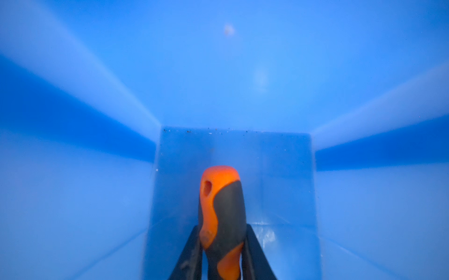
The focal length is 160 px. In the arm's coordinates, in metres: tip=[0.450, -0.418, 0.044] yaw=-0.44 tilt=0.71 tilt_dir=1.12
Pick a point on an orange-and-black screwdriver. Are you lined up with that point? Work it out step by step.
Orange-and-black screwdriver: at (222, 206)
Where the gripper would land if it went straight down: (219, 233)
Gap right in the image: about 0.000 m
Gap up in the image: about 0.018 m
Image right, in the arm's axes = (cos(yaw), sin(yaw)) = (cos(-0.44), sin(-0.44)) = (0.905, -0.426)
Image up, in the arm's axes = (-sin(yaw), cos(yaw)) = (0.426, 0.905)
Move = gap right * image right + gap up * image up = 0.000 * (0.905, -0.426) + 0.018 * (0.426, 0.905) = (0.008, 0.016) m
New position = tip + move = (0.450, -0.418) + (0.008, 0.016) = (0.458, -0.402) m
Distance to move = sqrt(0.008^2 + 0.016^2) = 0.018 m
Lined up (within 0.02 m)? 0.018 < 0.02, so yes
